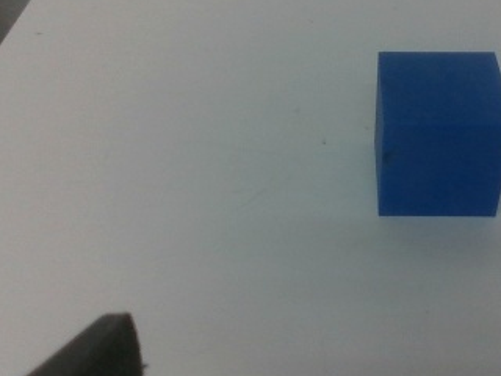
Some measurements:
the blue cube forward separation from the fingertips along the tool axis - 144 mm
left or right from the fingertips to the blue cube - right
